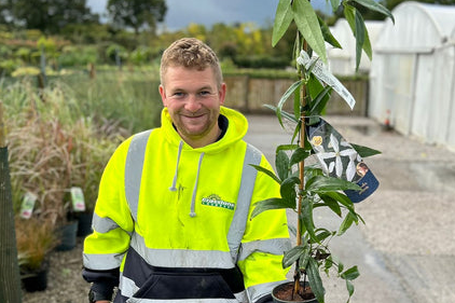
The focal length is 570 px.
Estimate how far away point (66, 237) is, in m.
5.281
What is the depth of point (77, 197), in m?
5.086
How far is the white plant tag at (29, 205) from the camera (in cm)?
454.7
